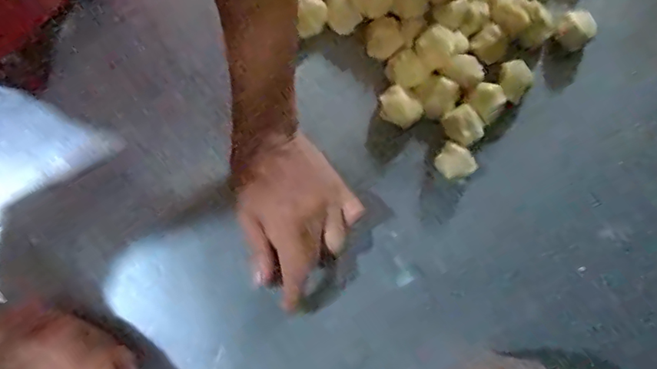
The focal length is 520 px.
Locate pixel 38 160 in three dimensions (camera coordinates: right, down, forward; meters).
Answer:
(-0.270, -0.022, 0.471)

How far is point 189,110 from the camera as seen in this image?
49.8 centimetres

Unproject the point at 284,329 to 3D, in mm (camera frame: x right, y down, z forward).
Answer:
(-41, 135, 475)

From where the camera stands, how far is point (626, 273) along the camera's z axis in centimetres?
52.9

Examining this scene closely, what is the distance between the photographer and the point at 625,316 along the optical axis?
516 millimetres

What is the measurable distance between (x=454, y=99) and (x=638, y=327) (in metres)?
0.284

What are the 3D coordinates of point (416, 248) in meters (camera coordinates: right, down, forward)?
(0.081, 0.060, 0.484)

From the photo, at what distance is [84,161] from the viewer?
1.569ft

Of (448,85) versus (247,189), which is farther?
(448,85)

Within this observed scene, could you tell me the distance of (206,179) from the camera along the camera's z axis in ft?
1.624

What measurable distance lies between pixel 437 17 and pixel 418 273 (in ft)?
0.803

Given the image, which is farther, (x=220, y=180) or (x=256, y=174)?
(x=220, y=180)

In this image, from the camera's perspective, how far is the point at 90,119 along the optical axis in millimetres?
486

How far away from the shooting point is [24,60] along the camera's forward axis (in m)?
0.489

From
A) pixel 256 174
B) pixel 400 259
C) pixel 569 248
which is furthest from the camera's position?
pixel 569 248

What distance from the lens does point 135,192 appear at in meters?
0.482

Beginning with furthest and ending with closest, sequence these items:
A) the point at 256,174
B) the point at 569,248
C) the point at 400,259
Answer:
the point at 569,248 → the point at 400,259 → the point at 256,174

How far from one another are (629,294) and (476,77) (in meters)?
0.264

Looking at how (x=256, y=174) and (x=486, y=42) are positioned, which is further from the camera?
(x=486, y=42)

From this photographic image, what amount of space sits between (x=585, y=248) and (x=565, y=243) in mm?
20

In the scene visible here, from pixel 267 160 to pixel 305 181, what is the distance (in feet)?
0.125

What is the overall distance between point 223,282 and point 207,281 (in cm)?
1.5

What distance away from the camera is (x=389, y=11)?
0.517 metres
